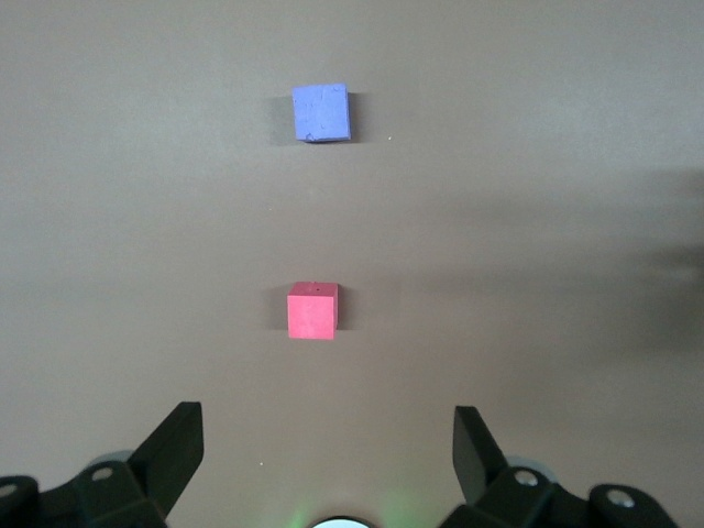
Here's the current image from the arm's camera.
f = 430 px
The z-distance from the camera to the spot at pixel (287, 121) is 545 millimeters.
The distance between the lens and the spot at pixel (667, 30) is 502 millimeters.
Checking the spot at pixel (117, 45) against the spot at pixel (13, 377), the one with less depth is the spot at pixel (117, 45).
The estimated depth of the spot at pixel (538, 329) from the camera is 601 millimeters.
The z-distance from the camera to the spot at pixel (277, 122) is 546 millimeters.
